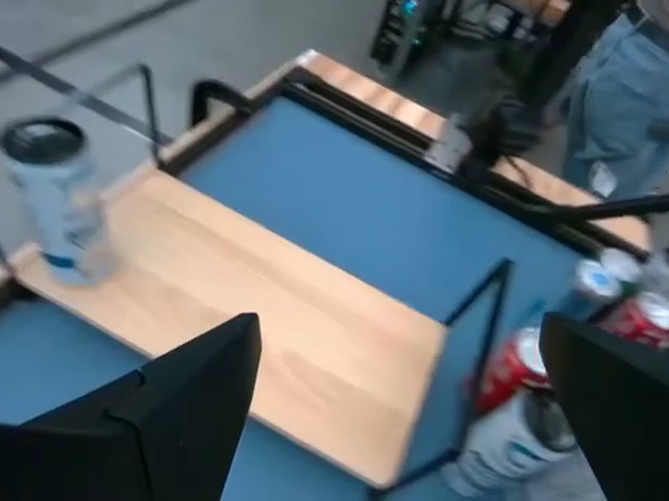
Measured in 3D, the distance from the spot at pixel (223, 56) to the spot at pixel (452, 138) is 1719 mm.
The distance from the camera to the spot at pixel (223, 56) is 2208 mm.
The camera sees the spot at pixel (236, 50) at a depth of 2278 mm.
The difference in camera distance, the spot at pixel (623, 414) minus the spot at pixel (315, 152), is -686 mm.
